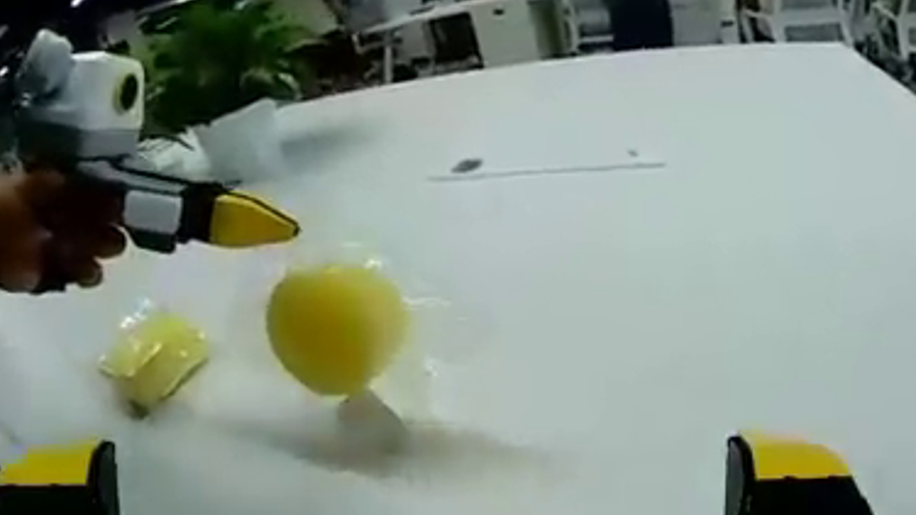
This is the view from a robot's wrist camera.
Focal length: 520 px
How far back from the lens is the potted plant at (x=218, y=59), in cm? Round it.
Maybe 78 centimetres.
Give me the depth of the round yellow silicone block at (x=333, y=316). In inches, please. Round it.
Estimated at 11 inches.
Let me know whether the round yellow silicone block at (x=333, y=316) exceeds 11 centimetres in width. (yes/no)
No.
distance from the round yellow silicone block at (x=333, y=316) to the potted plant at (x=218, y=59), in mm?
approx 665 millimetres
